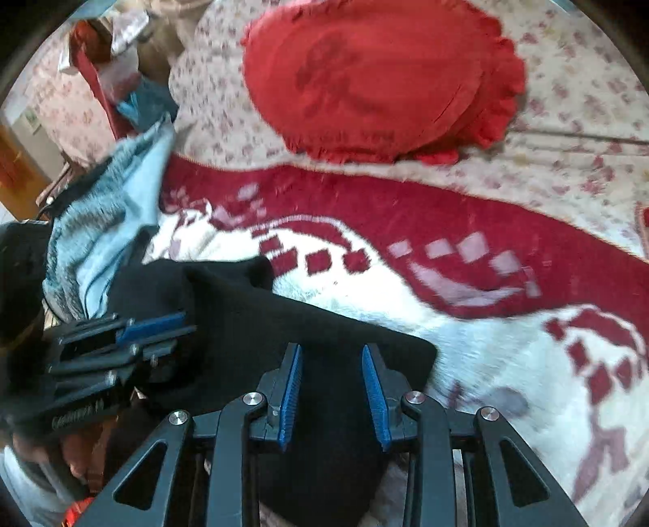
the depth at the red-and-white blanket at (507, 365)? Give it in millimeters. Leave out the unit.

114

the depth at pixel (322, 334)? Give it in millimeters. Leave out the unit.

141

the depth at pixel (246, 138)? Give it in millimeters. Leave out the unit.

486

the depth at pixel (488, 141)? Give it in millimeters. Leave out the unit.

239

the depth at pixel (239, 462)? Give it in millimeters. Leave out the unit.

50

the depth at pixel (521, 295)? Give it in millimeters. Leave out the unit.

131

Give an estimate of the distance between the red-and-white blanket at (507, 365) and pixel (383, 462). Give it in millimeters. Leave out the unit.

91

